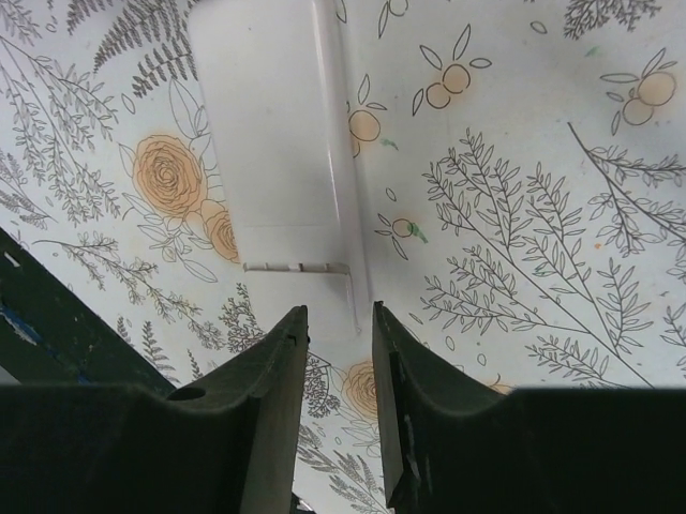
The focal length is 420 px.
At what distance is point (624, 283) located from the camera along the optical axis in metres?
0.15

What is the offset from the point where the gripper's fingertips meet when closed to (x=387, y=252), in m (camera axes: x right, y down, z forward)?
(0.020, -0.023, 0.029)

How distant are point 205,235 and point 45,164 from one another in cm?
9.7

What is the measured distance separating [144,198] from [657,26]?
0.21 meters

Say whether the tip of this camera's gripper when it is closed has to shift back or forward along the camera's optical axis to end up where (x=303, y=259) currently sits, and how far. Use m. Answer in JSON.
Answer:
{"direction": "forward", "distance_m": 0.022}

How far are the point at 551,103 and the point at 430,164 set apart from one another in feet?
0.15

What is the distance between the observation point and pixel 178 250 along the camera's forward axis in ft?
0.70

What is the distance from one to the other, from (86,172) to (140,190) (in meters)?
0.03

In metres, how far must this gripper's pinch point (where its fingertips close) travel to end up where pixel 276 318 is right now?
0.05

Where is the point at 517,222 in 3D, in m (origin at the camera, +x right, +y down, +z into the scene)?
(0.065, -0.015, 0.158)

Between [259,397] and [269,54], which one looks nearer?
[259,397]

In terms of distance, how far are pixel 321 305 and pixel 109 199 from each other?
0.13 metres

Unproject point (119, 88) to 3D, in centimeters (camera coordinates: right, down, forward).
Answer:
(-10.0, -7.7, 18.6)

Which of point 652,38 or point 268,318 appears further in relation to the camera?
point 268,318

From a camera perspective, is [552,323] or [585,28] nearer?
[585,28]

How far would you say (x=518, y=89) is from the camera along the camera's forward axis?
140mm

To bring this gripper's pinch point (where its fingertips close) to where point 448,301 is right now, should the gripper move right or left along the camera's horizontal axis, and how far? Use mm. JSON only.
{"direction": "right", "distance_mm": 46}

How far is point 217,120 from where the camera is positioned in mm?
158

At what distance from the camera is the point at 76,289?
250 mm

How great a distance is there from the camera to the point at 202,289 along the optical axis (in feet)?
0.72

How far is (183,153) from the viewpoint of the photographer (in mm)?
190

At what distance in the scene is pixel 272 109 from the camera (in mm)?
151

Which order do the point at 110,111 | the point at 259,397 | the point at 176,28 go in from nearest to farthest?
the point at 259,397 → the point at 176,28 → the point at 110,111

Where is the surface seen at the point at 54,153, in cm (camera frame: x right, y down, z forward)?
(-14.8, -5.5, 21.3)

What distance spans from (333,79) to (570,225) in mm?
100

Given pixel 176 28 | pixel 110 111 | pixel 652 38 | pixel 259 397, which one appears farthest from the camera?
pixel 110 111

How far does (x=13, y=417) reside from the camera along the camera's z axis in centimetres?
3.3
